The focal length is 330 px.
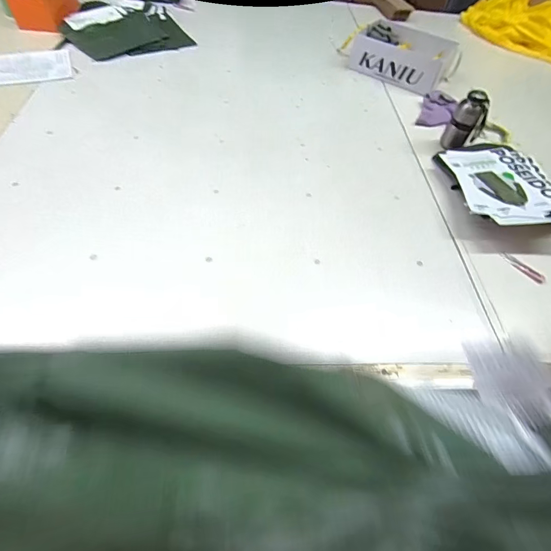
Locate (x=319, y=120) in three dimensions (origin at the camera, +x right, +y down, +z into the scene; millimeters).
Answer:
(145, -513, 1093)

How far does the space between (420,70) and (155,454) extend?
1439 millimetres

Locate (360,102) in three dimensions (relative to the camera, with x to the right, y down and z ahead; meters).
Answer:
(0.302, -0.612, 1.167)

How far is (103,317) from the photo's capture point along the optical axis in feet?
2.07

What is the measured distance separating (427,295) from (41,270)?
0.82 metres

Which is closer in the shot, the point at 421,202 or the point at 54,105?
the point at 421,202

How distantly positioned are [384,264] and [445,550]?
0.70 m

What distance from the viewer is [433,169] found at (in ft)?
3.17

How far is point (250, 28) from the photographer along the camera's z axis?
1.53 meters

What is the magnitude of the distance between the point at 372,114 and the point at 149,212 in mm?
814

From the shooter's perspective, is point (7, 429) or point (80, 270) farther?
point (80, 270)

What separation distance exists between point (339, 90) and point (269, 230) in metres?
0.76

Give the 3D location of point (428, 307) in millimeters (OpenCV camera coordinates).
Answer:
(332, 69, 716)

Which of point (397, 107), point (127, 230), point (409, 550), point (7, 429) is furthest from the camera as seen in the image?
point (397, 107)

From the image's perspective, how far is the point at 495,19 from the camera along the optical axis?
62.03 inches

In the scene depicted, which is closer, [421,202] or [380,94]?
[421,202]

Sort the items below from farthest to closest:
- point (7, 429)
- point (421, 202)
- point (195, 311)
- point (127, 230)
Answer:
point (421, 202)
point (127, 230)
point (195, 311)
point (7, 429)

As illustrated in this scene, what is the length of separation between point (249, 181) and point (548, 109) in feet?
4.25

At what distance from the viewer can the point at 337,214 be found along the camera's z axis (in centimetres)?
85.0

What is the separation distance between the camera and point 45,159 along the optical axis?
874 mm

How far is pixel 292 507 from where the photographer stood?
11.3 cm

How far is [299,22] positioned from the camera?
159.4 cm

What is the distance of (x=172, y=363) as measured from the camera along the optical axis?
0.16 metres
